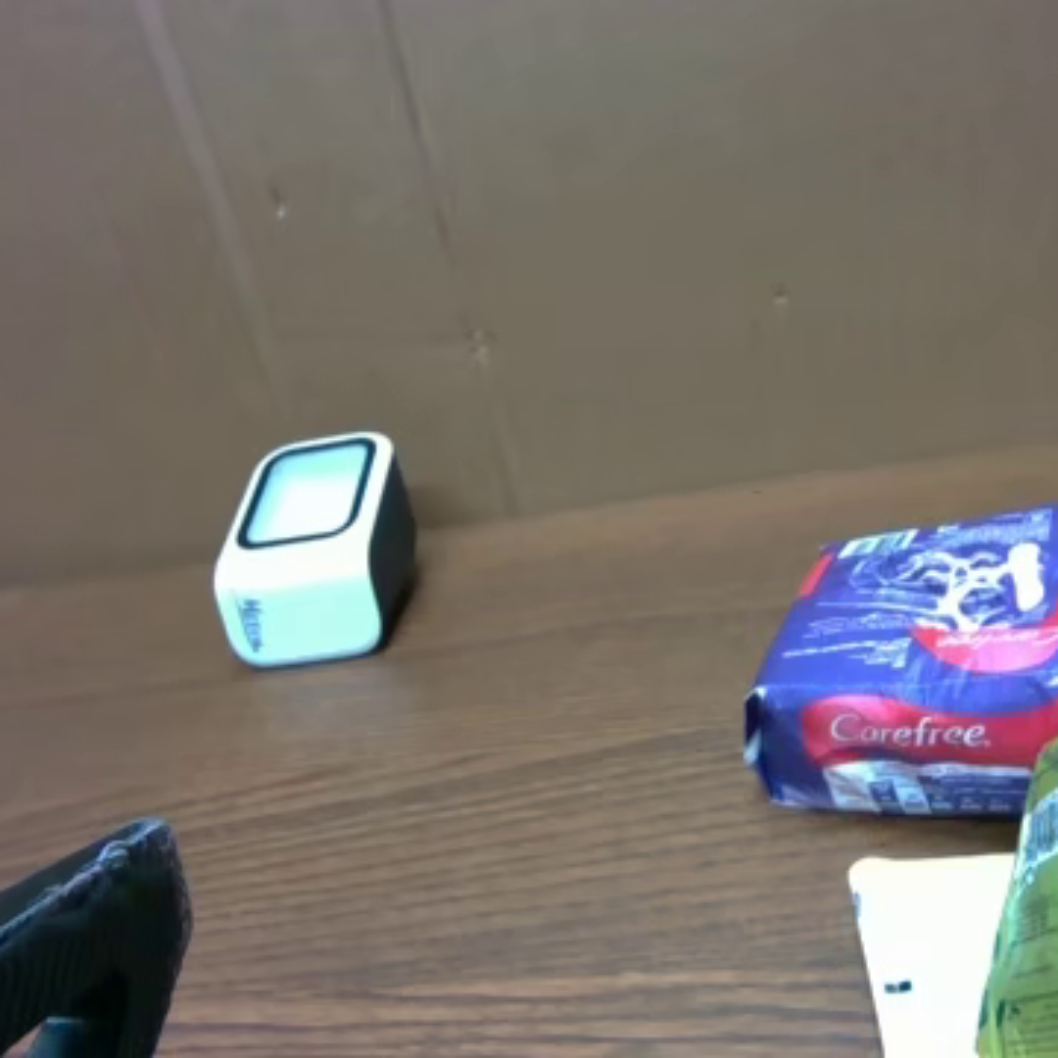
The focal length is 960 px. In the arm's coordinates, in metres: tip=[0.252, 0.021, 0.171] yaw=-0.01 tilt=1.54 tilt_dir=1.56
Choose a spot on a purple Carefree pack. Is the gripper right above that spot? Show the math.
Purple Carefree pack: at (947, 650)
Where the gripper would land: below the image
Offset right in the image ≈ 0.080 m
Offset up in the image ≈ 0.195 m
Image right, in the arm's axes = (cos(yaw), sin(yaw)) = (cos(-0.01), sin(-0.01)) = (1.000, -0.010)
Image up, in the arm's axes = (-sin(yaw), cos(yaw)) = (0.010, 1.000)
Move = offset right * image right + offset up * image up = 0.080 * (1.000, -0.010) + 0.195 * (0.010, 1.000) = (0.082, 0.194) m
New position = tip + move = (0.252, 0.021) + (0.082, 0.194) = (0.334, 0.215) m
Length of the move = sqrt(0.082^2 + 0.194^2) = 0.211 m
Lined up (within 0.02 m)? 0.211 >= 0.02, so no
